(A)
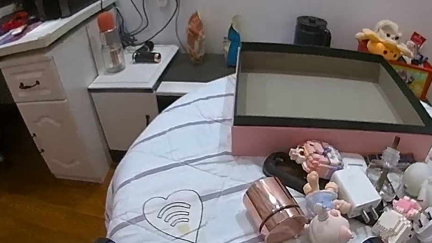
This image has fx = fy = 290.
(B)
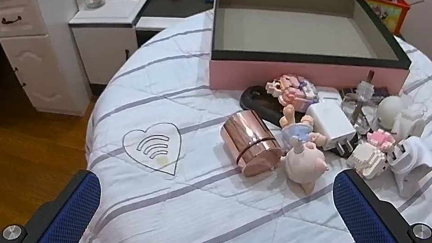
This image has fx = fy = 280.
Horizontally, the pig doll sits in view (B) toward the right.
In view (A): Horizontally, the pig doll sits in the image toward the right.
